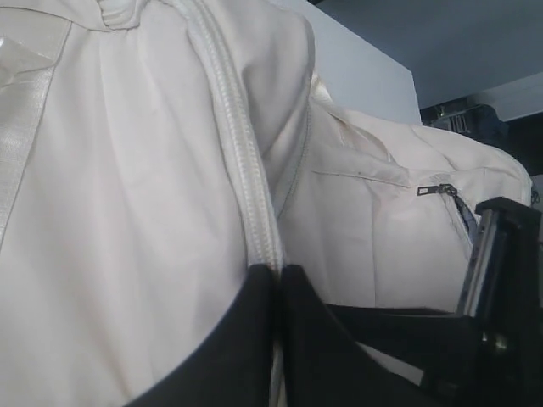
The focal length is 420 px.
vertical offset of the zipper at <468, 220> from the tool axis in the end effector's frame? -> 93 millimeters down
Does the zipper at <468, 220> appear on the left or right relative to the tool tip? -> right
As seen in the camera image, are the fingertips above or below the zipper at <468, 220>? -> below
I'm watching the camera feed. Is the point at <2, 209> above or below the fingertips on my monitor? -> above
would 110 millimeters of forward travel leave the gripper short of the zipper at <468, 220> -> yes
